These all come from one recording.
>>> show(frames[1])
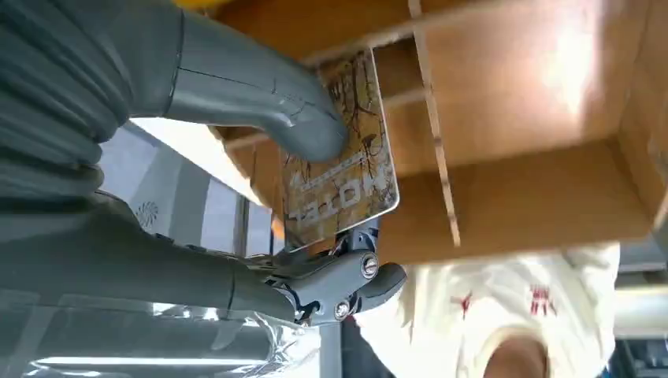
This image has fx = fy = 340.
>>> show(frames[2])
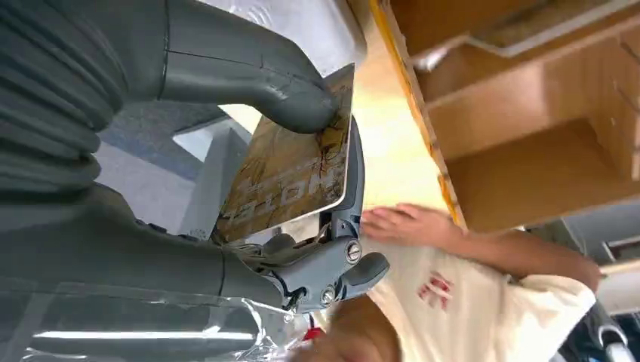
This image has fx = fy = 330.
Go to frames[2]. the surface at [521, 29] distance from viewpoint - 12.6 cm
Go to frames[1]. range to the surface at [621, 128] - 19.2 cm
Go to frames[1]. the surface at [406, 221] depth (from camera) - 22.8 cm
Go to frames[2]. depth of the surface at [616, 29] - 13.7 cm
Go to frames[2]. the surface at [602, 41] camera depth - 16.8 cm
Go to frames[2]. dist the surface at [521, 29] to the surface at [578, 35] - 3.8 cm
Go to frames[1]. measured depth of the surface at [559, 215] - 19.6 cm
